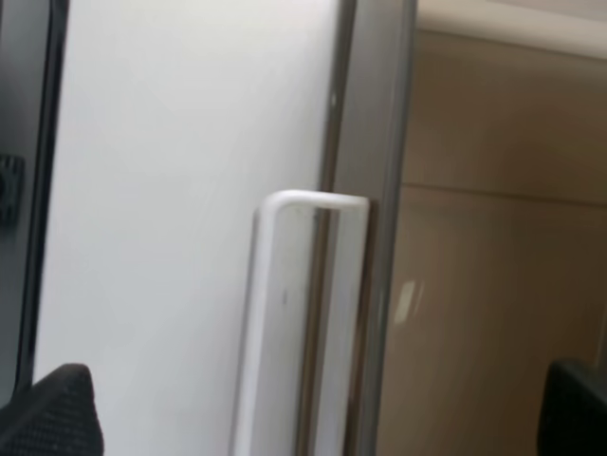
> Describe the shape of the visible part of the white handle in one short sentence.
It is a long, narrow bar that bends over at the top with a rounded corner.
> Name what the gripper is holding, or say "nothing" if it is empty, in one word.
Nothing
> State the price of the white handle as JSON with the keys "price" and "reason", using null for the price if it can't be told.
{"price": null, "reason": "The price can't be told from the photo."}
> In this picture, how far from the camera is the white drawer handle at pixel (294, 313)? Use a full sentence.
Along the camera's viewing axis, the white drawer handle at pixel (294, 313) is 25 centimeters out.
> Looking at this photo, what's the depth of point (321, 168)? Use a full sentence.
The camera depth at point (321, 168) is 25 centimeters.
> what is distance of point (95, 80) to the camera
Use a full sentence.
From where the picture was taken, point (95, 80) is about 23 centimeters away.
